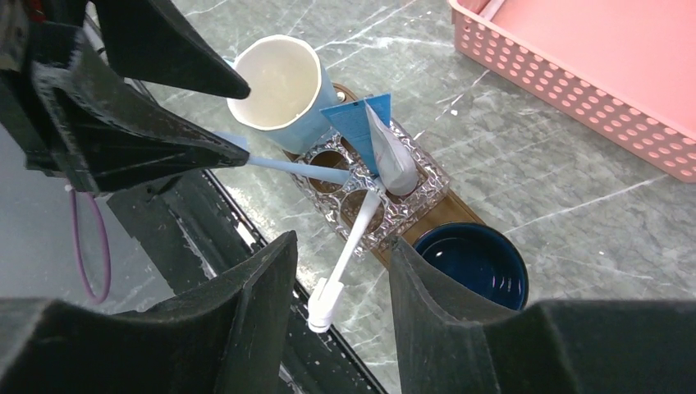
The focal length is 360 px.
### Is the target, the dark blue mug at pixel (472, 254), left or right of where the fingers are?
Should be right.

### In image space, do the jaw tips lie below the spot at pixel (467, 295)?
No.

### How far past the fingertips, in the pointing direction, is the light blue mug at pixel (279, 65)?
Roughly 21.0 centimetres ahead of the tips.

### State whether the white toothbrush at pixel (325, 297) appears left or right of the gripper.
left

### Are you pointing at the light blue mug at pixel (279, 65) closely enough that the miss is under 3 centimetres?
No

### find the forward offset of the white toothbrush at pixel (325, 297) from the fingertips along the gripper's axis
It's 0.9 centimetres.

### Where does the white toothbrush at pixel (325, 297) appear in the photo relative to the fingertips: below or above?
In the photo, the white toothbrush at pixel (325, 297) is below the fingertips.

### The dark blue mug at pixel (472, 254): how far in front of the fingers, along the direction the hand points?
About 9.0 centimetres, forward only.

